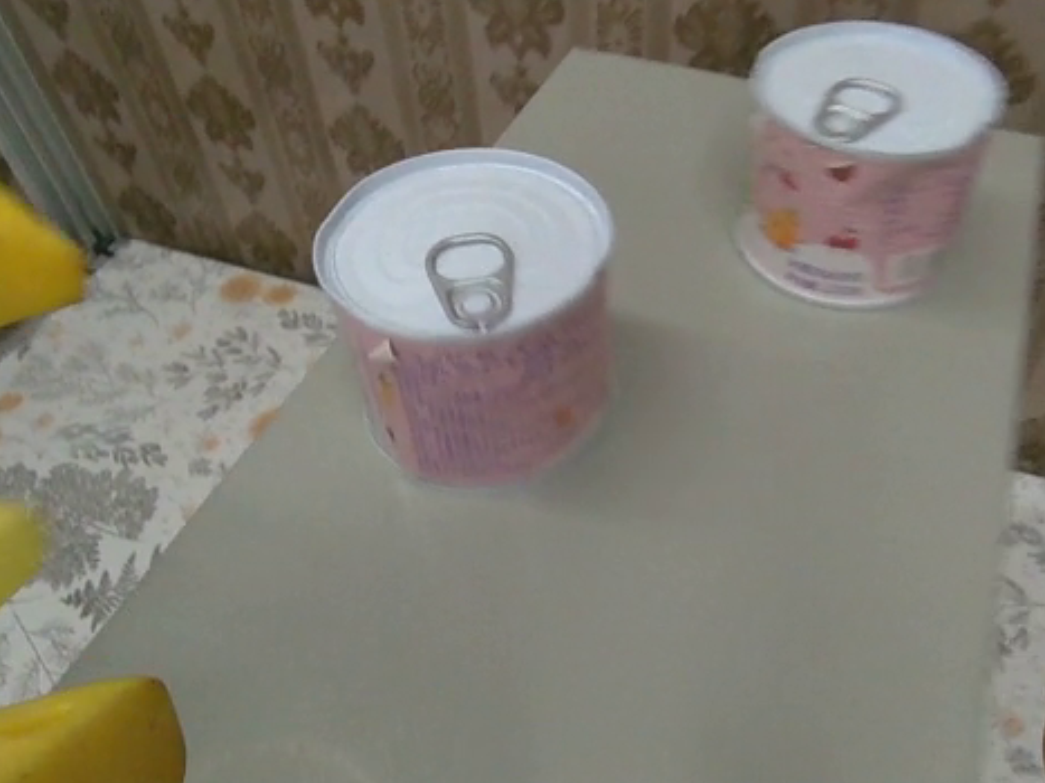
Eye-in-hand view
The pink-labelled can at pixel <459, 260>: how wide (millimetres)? 66 mm
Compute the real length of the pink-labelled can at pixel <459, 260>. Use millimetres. 93 mm
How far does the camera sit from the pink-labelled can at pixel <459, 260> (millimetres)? 219 mm
